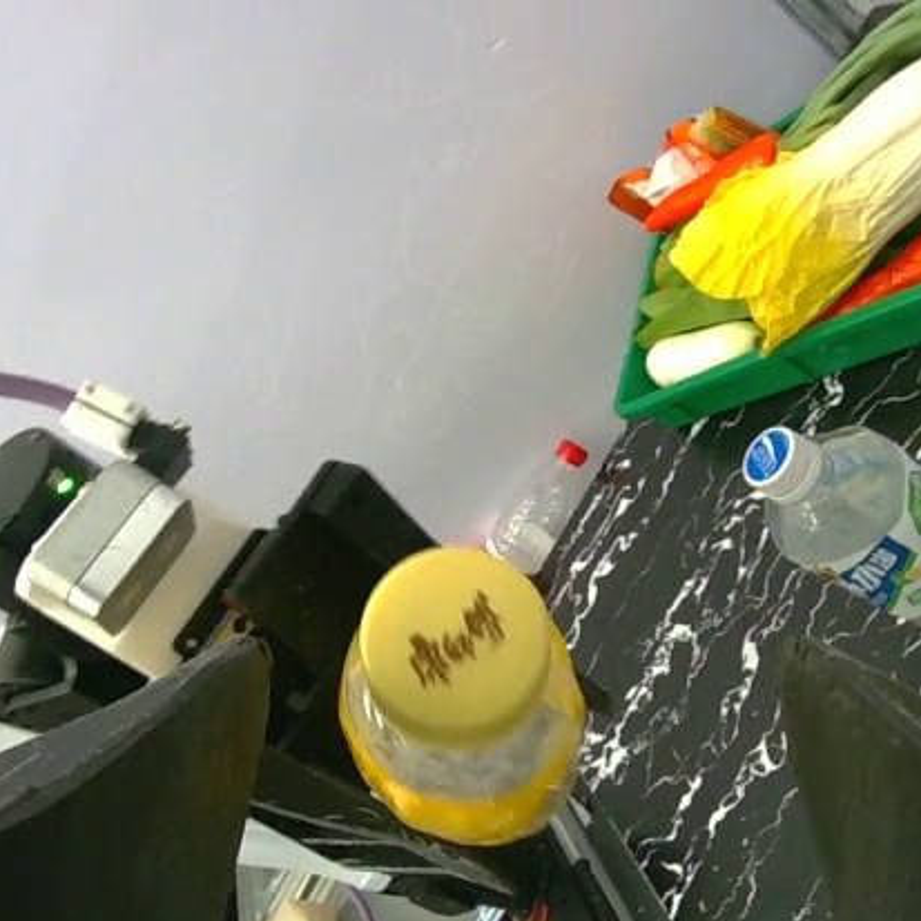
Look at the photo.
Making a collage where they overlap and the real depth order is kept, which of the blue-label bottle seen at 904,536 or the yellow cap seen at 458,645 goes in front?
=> the yellow cap
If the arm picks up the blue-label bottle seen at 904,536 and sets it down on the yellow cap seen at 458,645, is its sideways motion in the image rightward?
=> no
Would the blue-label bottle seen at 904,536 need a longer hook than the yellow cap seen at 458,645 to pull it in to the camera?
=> yes
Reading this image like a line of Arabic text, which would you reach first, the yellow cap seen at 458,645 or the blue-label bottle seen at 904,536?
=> the blue-label bottle
